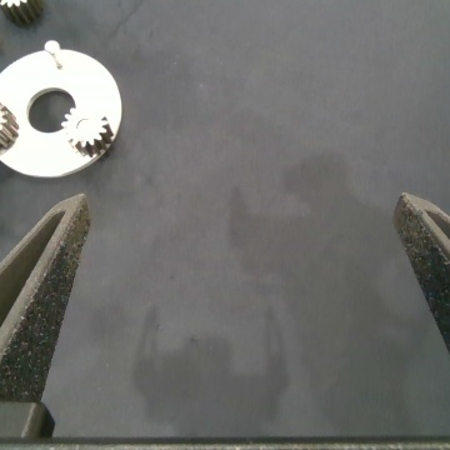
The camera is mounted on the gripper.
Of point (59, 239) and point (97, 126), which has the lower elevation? point (97, 126)
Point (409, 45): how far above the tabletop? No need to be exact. 0 inches
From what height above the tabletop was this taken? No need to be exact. 15 inches
